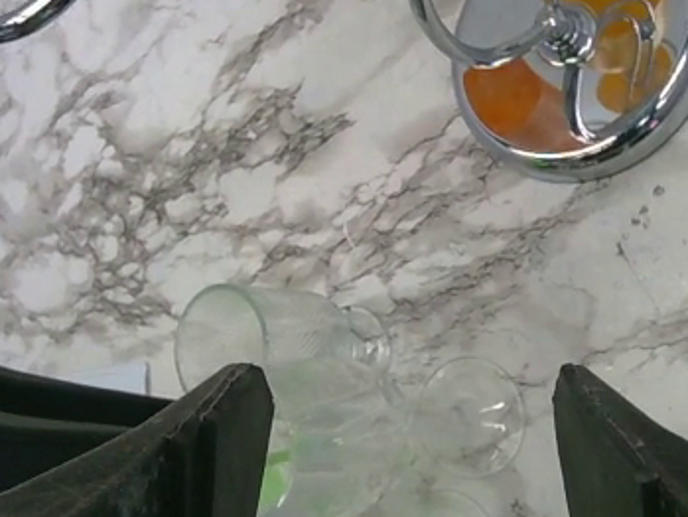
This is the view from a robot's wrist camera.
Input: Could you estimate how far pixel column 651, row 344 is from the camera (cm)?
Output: ~37.5 cm
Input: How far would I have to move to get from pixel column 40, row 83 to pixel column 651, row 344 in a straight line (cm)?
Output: ~60.5 cm
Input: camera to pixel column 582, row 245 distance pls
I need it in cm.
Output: ~40.4 cm
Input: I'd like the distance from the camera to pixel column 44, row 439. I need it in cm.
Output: ~24.7 cm
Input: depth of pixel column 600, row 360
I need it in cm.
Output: ~39.1 cm
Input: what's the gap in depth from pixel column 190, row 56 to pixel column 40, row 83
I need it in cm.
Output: ~12.7 cm
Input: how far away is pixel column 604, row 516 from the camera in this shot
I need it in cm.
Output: ~9.9 cm
